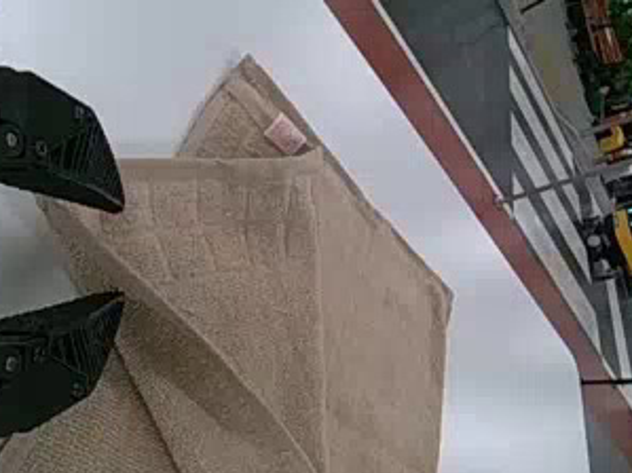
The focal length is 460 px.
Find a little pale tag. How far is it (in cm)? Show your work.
Location: (284, 134)
Edge pixels: (272, 123), (300, 151)
Apparent span = √((300 − 272)² + (151 − 123)²) = 40 px
Physical span ≈ 3.1 cm
Distance from the camera = focal length × physical span / apparent span = 460 × 3.1 / 40 = 35.6 cm
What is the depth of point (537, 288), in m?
3.778
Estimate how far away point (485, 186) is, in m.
3.449
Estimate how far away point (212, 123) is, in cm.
30.2
